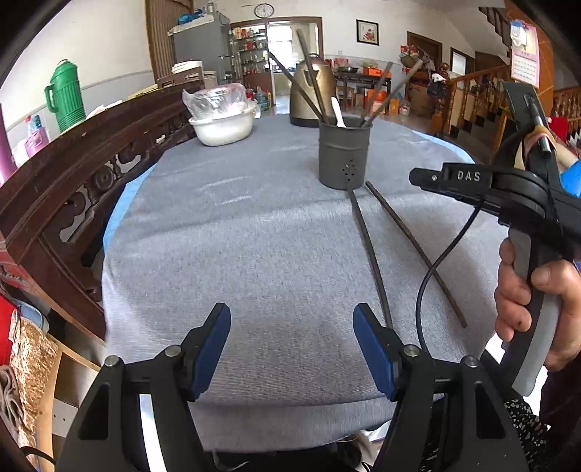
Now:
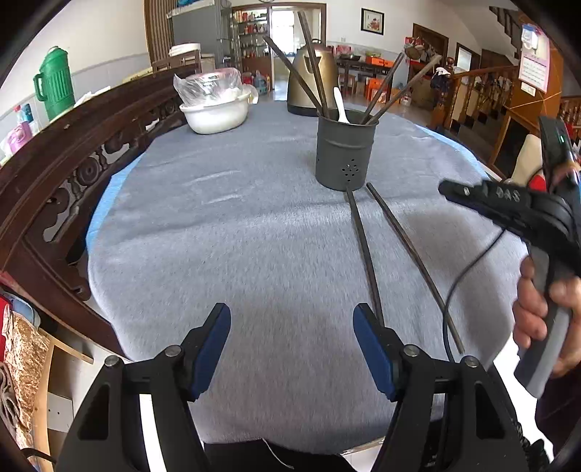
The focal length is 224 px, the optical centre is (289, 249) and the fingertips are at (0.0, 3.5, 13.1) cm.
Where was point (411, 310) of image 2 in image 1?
[411, 287]
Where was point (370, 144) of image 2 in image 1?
[366, 145]
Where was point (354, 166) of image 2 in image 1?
[353, 166]
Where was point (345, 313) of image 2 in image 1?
[350, 290]
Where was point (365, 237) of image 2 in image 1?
[366, 227]
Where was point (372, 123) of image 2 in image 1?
[366, 126]
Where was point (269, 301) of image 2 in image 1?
[280, 283]
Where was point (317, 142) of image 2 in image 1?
[319, 148]
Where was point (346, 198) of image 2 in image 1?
[347, 195]
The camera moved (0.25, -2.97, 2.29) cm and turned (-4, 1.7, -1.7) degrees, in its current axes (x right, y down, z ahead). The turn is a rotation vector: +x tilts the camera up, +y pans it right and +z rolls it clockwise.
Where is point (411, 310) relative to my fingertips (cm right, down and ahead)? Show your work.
Match in image 1: (411, 287)
Lens distortion: too large to triangulate
Depth: about 18.5 cm
Right of the camera: about 11.6 cm
Down from the camera: about 5.8 cm
Offset = (right, down, depth) - fingertips = (11.6, 5.8, 18.5) - (0.0, 3.5, 13.1) = (11.6, 2.3, 5.4) cm
Between the fingers? no
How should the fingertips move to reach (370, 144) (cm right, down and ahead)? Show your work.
Match in image 1: (366, 145)
Lens distortion: large, but it has little effect on this depth
With the camera's turn undone = (366, 145) rotated by (4, -1.7, 1.7) degrees = (365, 129)
Shift in y = 129 - 144 = -15 px
Pixels from centre = 129 - 249 = -120 px
Depth = (focal length * move down - pixels from centre * move ahead) / shift = (224 * (-2.97) - (-120) * 2.29) / (-15) = (-665.28 - (-274.8)) / (-15) = -390.48 / (-15) = 26.0 cm
Right of the camera: about 10.7 cm
Down from the camera: about -14.0 cm
Offset = (right, down, depth) - fingertips = (10.7, -14.0, 26.0) - (0.0, 3.5, 13.1) = (10.7, -17.5, 12.9) cm
Between the fingers? no
